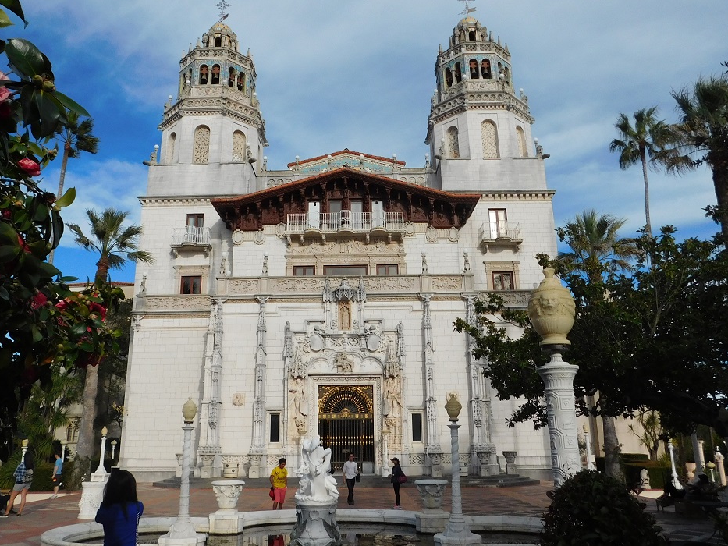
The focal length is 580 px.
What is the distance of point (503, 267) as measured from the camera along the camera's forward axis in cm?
3416

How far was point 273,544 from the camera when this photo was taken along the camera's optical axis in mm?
13432

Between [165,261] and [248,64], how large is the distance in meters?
15.5

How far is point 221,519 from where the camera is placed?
1445 centimetres

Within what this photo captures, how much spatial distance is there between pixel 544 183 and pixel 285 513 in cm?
2650

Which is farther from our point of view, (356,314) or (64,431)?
(64,431)

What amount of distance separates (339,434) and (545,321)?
76.2 feet

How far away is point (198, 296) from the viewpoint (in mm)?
32558

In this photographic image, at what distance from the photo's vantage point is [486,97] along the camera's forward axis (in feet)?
124

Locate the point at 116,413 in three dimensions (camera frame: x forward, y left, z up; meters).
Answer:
(47.20, 20.11, -11.41)

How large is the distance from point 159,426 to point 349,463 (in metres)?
15.0

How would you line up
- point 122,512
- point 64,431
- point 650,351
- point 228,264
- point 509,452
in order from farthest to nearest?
point 64,431 > point 228,264 > point 509,452 > point 650,351 > point 122,512

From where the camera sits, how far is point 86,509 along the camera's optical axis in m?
15.9

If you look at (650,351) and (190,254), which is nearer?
(650,351)

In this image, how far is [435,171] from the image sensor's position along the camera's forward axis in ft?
124

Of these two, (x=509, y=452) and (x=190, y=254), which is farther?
(x=190, y=254)

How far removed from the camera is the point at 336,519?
47.0ft

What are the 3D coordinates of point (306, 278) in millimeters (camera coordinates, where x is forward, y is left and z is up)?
(31369, 3119, -294)

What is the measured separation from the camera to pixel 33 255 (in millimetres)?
3409

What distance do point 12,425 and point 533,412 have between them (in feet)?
49.0

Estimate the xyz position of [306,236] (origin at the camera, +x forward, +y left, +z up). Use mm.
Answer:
(33504, 3340, 2116)

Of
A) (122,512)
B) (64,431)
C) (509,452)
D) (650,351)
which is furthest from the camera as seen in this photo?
(64,431)

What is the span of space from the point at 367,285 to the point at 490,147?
1319 centimetres
